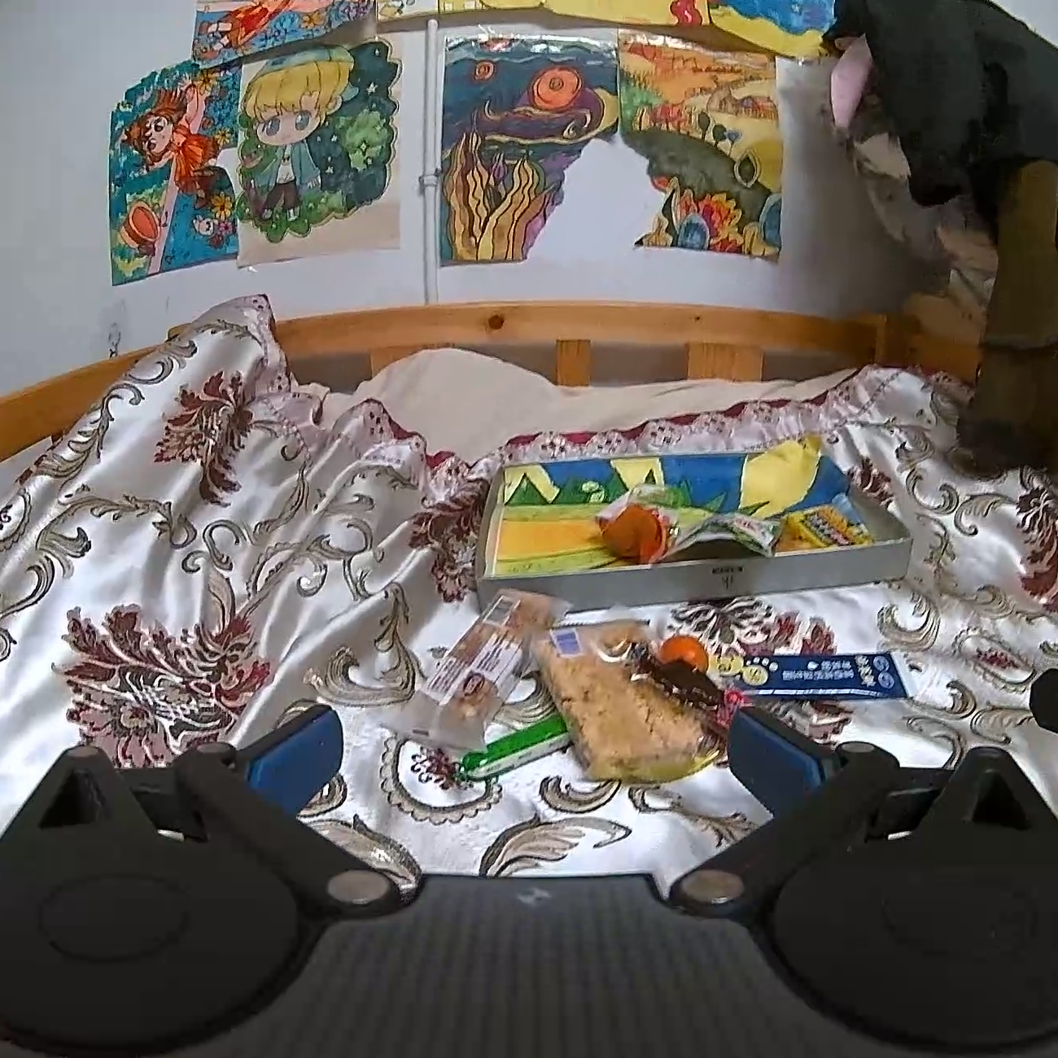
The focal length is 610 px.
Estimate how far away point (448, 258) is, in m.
0.78
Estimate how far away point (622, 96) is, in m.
0.68
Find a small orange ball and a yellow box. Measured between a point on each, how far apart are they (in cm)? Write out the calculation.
Small orange ball: at (684, 653), depth ≈ 35.5 cm
Yellow box: at (828, 527), depth ≈ 48.9 cm
Offset in the image plane ≈ 19.0 cm
Depth offset = 48.9 - 35.5 = 13.4 cm
Distance = √(offset in the image plane² + depth offset²) = √(19.0² + 13.4²) = 23.2 cm
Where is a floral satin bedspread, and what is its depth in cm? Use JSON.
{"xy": [165, 570], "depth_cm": 37.8}
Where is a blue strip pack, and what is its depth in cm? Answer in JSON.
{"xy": [824, 676], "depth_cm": 35.6}
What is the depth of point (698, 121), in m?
0.70
